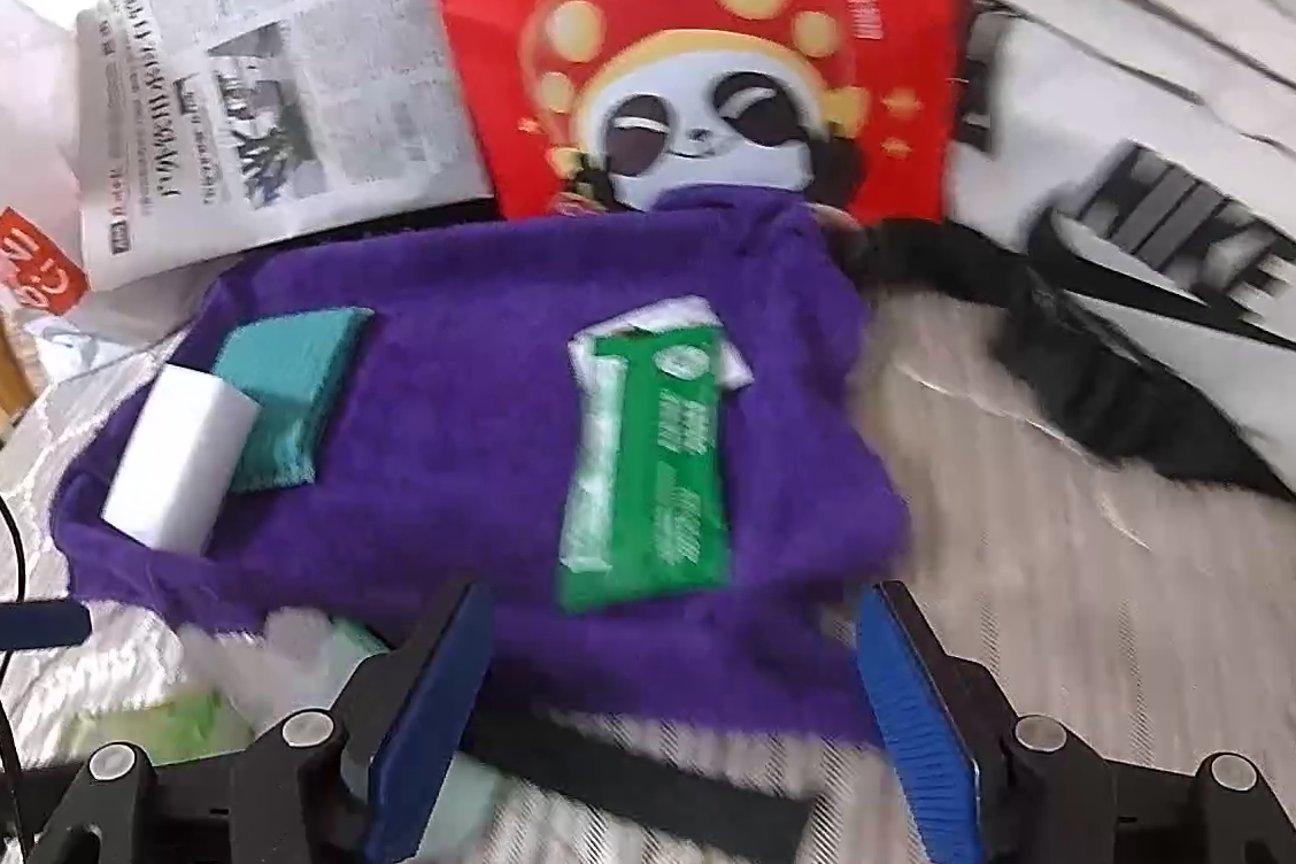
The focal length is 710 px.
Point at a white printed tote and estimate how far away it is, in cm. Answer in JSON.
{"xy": [1235, 203], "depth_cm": 17.5}
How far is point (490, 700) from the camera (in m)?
0.198
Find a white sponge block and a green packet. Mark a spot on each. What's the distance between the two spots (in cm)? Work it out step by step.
White sponge block: at (184, 456), depth ≈ 24.0 cm
Green packet: at (649, 468), depth ≈ 25.0 cm
Difference across the image ≈ 19.3 cm
Depth difference = 25.0 - 24.0 = 1.0 cm
Total distance = sqrt(difference across the image^2 + depth difference^2) = sqrt(19.3^2 + 1.0^2) = 19.3 cm
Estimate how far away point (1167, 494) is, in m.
0.216
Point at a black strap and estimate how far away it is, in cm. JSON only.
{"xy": [649, 801], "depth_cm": 17.5}
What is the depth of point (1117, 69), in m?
0.203
